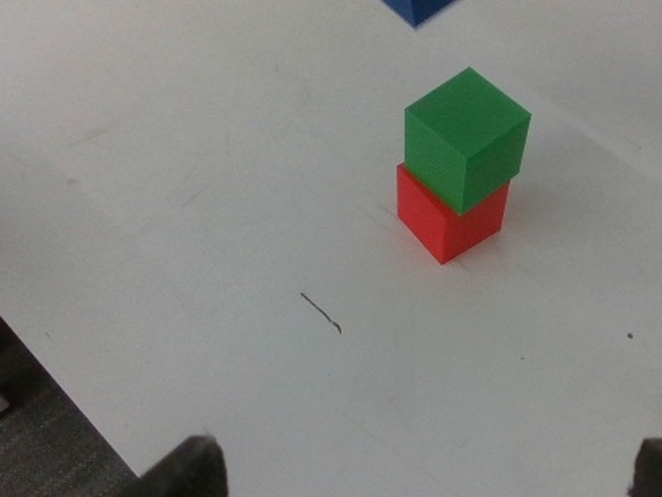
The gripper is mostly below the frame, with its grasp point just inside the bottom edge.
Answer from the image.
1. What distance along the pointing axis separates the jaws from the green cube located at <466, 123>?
30.6 centimeters.
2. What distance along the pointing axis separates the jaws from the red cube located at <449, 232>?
33.0 centimeters.
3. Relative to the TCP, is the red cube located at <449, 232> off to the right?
yep
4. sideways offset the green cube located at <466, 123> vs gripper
Estimate: 3.2 centimeters to the right.
